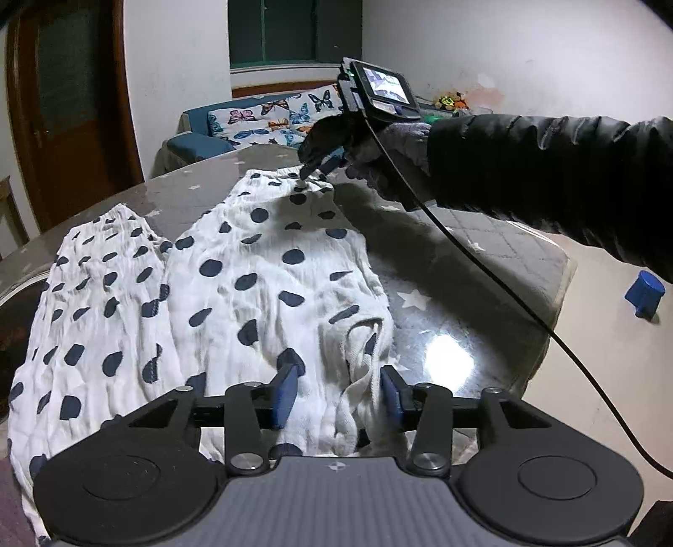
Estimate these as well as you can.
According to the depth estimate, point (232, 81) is 81.4in from the camera.
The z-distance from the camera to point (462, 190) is 9.8in.
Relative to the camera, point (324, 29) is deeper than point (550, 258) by 88.8in.
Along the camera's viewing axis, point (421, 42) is 94.8in out.
